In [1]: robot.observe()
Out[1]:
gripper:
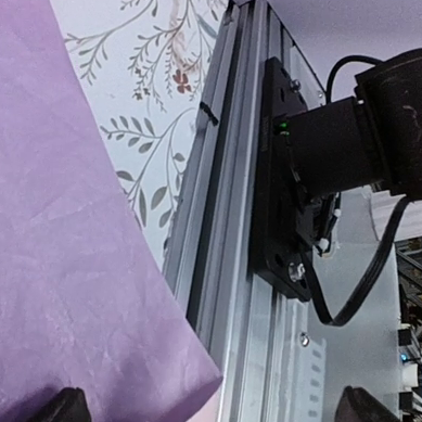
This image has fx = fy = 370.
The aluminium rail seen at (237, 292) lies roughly 9.1 cm from the fingertips.
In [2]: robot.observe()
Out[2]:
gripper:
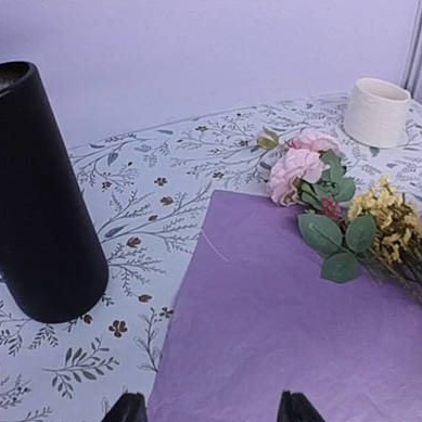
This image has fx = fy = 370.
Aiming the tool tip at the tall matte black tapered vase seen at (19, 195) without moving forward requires 12.5 cm to the left and 1.0 cm up.
